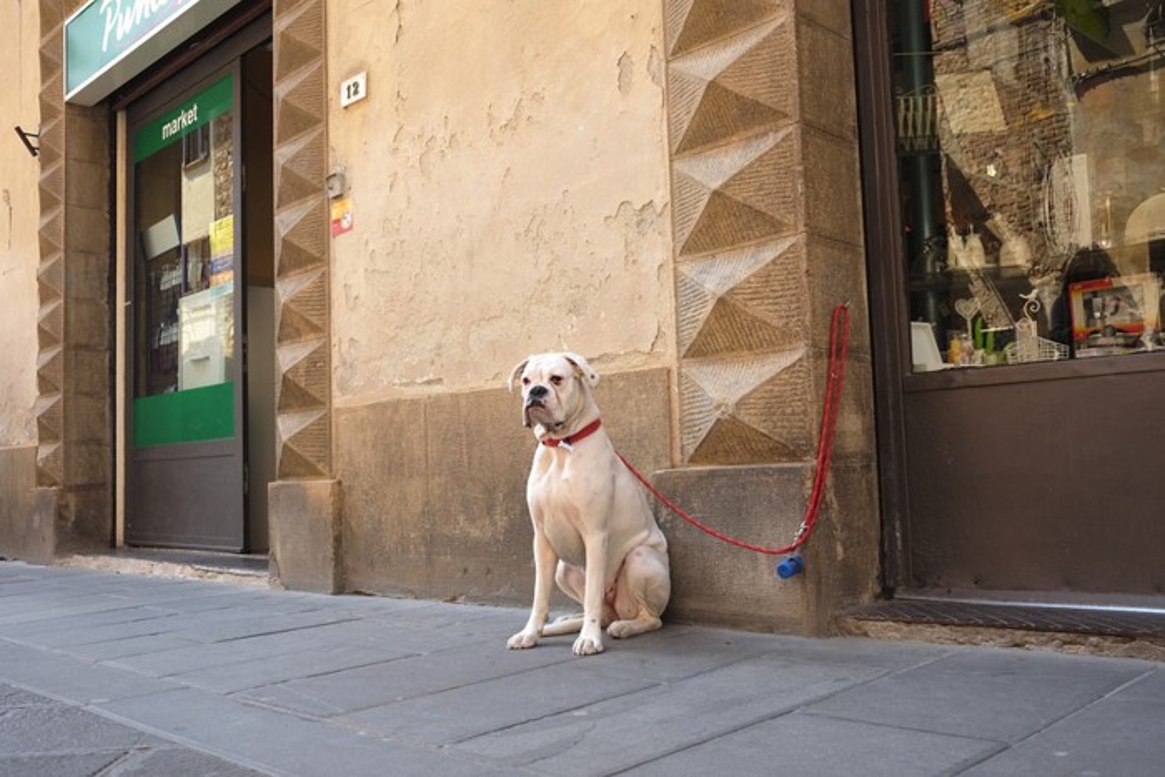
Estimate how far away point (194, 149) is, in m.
9.055
